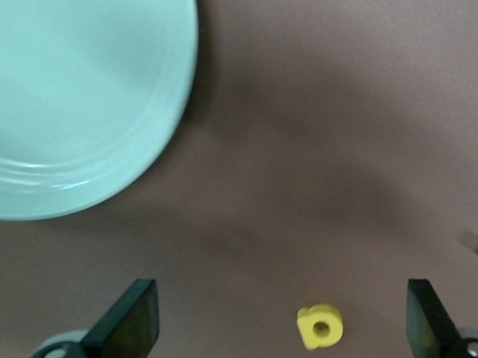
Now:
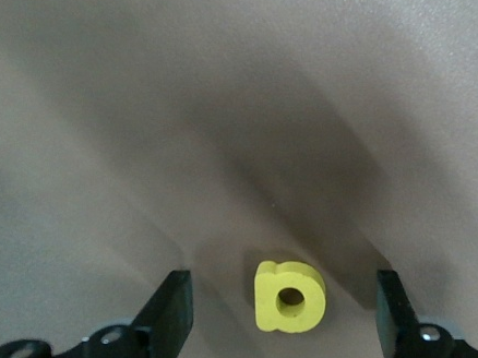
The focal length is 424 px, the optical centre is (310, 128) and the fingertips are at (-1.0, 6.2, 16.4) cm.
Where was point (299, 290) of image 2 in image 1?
[325, 322]
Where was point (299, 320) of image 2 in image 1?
[328, 339]
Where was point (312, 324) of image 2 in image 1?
[336, 340]
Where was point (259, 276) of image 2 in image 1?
[299, 318]
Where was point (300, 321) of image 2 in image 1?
[329, 339]
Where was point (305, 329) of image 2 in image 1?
[332, 343]
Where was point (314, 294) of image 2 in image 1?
[334, 322]
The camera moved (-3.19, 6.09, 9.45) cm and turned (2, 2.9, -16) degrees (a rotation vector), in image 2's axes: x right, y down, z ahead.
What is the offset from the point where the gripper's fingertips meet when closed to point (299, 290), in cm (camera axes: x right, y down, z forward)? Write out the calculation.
Same point in image 1: (325, 322)
Lens distortion: small
With the camera's turn undone = (325, 322) rotated by (-2, -2.9, 16) degrees = (247, 334)
Parallax in x = 247 - 299 = -52 px
Pixels from centre = 247 - 310 = -63 px
Depth = (focal length * move right - pixels from centre * move ahead) / parallax = (424 * (-3.19) - (-63) * 9.45) / (-52) = (-1352.56 - (-595.35)) / (-52) = -757.21 / (-52) = 14.6 cm
Right of the camera = (x - centre x) * depth / focal length = (299 - 310) * 14.6 / 424 = -0.4 cm
Down from the camera = (y - centre y) * depth / focal length = (290 - 128) * 14.6 / 424 = 5.6 cm
Offset = (right, down, depth) - fingertips = (-0.4, 5.6, 14.6) - (-1.0, 6.2, 16.4) = (0.6, -0.6, -1.8) cm
Between the fingers? yes
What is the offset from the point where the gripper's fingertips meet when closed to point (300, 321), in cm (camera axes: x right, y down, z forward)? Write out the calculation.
Same point in image 1: (329, 339)
Lens distortion: small
With the camera's turn undone = (329, 339) rotated by (-2, -2.9, 16) degrees = (246, 352)
Parallax in x = 246 - 300 = -54 px
Pixels from centre = 246 - 310 = -64 px
Depth = (focal length * move right - pixels from centre * move ahead) / parallax = (424 * (-3.19) - (-64) * 9.45) / (-54) = (-1352.56 - (-604.8)) / (-54) = -747.76 / (-54) = 13.8 cm
Right of the camera = (x - centre x) * depth / focal length = (300 - 310) * 13.8 / 424 = -0.3 cm
Down from the camera = (y - centre y) * depth / focal length = (321 - 128) * 13.8 / 424 = 6.3 cm
Offset = (right, down, depth) - fingertips = (-0.3, 6.3, 13.8) - (-1.0, 6.2, 16.4) = (0.7, 0.1, -2.6) cm
Between the fingers? maybe
